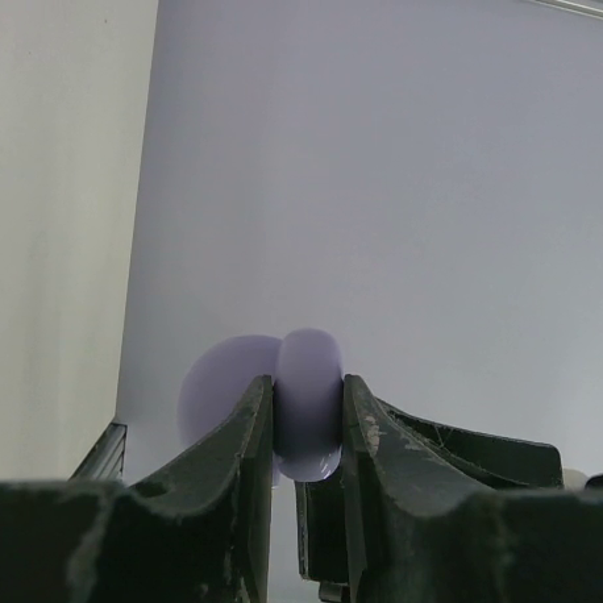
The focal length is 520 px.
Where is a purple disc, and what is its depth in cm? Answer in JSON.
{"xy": [310, 367], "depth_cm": 13.9}
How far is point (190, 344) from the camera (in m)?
0.770
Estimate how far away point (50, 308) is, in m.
0.430
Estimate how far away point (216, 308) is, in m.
0.762
